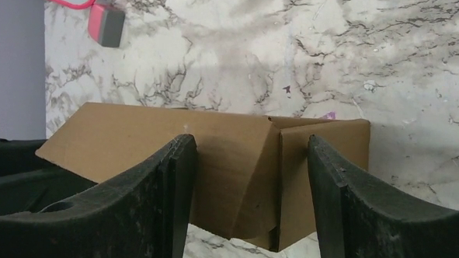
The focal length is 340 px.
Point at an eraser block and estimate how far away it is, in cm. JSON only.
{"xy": [107, 17], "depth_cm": 38.0}
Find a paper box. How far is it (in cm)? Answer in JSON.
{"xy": [251, 192], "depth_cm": 12.8}
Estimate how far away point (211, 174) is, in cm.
13.9
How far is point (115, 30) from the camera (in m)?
0.392
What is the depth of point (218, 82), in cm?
29.2
